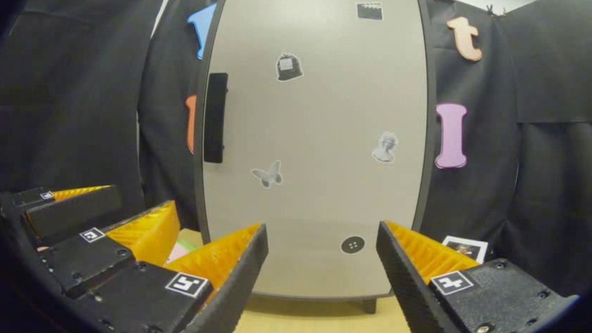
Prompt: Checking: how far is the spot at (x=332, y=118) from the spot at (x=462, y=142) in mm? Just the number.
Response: 816

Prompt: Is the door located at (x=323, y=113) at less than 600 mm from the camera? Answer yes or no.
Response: Yes.

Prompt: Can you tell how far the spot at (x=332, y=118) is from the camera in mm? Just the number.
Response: 292

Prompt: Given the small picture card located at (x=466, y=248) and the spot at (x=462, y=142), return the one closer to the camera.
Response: small picture card located at (x=466, y=248)

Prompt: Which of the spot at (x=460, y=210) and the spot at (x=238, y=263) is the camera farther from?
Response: spot at (x=460, y=210)

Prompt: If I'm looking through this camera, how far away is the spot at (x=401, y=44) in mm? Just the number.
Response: 262

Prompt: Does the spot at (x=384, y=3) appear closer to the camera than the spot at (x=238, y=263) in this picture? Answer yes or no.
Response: No.

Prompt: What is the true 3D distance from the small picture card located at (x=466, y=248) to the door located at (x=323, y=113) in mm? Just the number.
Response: 683

